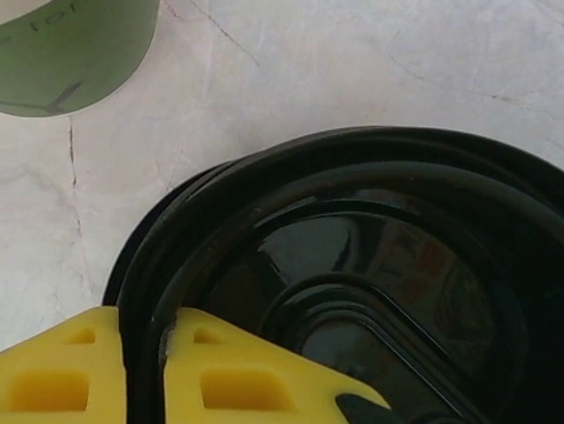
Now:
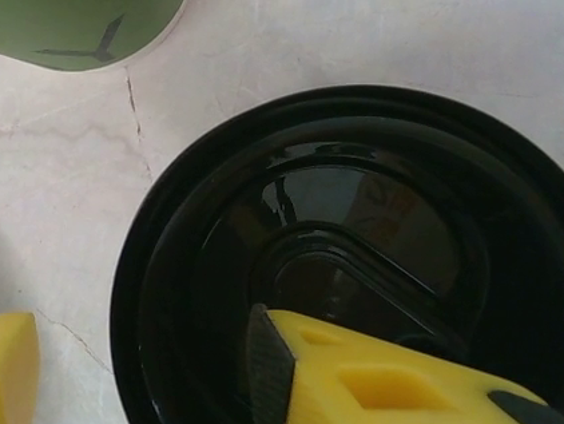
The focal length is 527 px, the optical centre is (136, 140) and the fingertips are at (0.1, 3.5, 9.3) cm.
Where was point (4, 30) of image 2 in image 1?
out of view
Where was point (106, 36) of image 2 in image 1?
[61, 96]
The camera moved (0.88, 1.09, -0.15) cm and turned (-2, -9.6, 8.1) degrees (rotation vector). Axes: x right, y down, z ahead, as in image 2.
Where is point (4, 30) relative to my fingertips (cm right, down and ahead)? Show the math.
Match in image 1: out of view, so can't triangulate
Depth ≈ 10.0 cm
Right of the camera = (x - centre x) · depth / focal length = (4 - 136) · 10.0 / 527 = -2.5 cm
Down from the camera = (y - centre y) · depth / focal length = (30 - 140) · 10.0 / 527 = -2.1 cm
Offset = (right, down, depth) - fingertips = (-2.5, -2.1, 10.0) - (0.1, 3.5, 9.3) = (-2.6, -5.6, 0.7) cm
Would the fingertips close on that exact spot? no
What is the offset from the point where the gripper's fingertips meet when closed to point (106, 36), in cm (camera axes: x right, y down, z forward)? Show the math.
Match in image 1: (61, 96)
Lens distortion: small
Corrected for the turn = (61, 96) rotated by (2, 9.6, -8.1) degrees = (143, 83)
Disparity in y = 83 - 36 = 47 px
Pixels from centre = 83 - 140 = -57 px
Depth = (focal length · move down - pixels from centre · move ahead) / disparity = (527 · 1.09 - (-57) · (-0.15)) / 47 = (574.43 - 8.55) / 47 = 565.88 / 47 = 12.0 cm
Right of the camera = (x - centre x) · depth / focal length = (106 - 136) · 12.0 / 527 = -0.7 cm
Down from the camera = (y - centre y) · depth / focal length = (36 - 140) · 12.0 / 527 = -2.4 cm
Offset = (right, down, depth) - fingertips = (-0.7, -2.4, 12.0) - (0.1, 3.5, 9.3) = (-0.8, -5.9, 2.7) cm
Would the fingertips close on that exact spot? no
